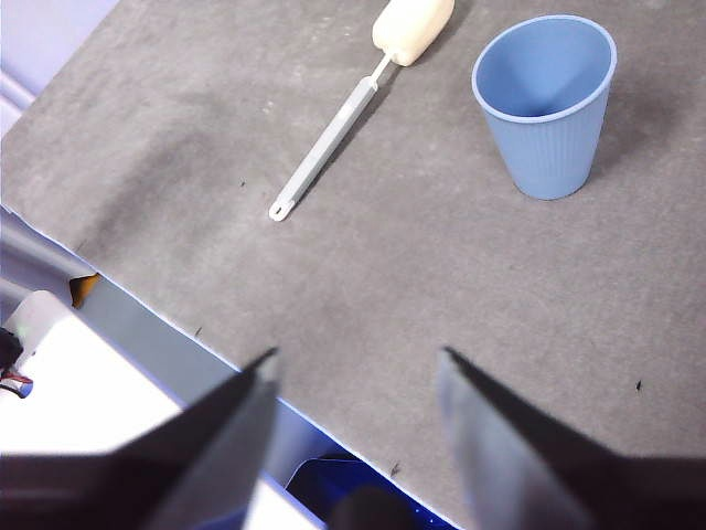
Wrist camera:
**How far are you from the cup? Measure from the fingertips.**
Distance is 308 millimetres.

